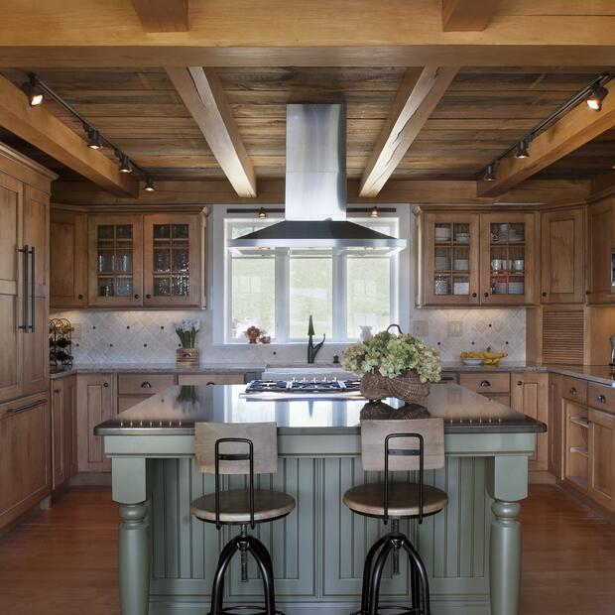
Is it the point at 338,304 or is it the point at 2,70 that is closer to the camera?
the point at 2,70

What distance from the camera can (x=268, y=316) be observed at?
19.5 feet

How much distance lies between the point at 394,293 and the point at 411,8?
12.2 ft

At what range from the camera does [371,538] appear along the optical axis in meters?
2.90

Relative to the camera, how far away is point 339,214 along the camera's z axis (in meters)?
4.04

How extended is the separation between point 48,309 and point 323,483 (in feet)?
8.71

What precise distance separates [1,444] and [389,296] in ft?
11.5

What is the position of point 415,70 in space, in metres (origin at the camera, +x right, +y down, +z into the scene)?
(0.51, -1.12, 2.98)

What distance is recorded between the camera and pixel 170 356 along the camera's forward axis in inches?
230

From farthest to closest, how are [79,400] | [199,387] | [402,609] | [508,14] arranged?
[79,400] → [199,387] → [402,609] → [508,14]

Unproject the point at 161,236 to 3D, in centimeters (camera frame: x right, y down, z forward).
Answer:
(-129, -62, 552)

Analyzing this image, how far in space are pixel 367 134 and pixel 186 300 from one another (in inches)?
86.2

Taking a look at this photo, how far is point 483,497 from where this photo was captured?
293cm

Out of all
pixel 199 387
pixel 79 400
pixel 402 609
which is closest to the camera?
pixel 402 609

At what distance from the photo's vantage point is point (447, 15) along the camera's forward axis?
227 centimetres

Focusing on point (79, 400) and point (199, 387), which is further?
point (79, 400)

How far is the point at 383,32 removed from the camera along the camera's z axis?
235cm

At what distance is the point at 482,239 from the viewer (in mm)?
5539

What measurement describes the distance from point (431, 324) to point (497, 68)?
3.03 m

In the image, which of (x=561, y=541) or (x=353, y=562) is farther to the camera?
(x=561, y=541)

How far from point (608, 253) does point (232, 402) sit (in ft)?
10.9

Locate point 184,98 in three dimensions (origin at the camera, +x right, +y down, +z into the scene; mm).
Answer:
(-597, -1009, 3039)

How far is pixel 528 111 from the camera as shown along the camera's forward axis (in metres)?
3.78
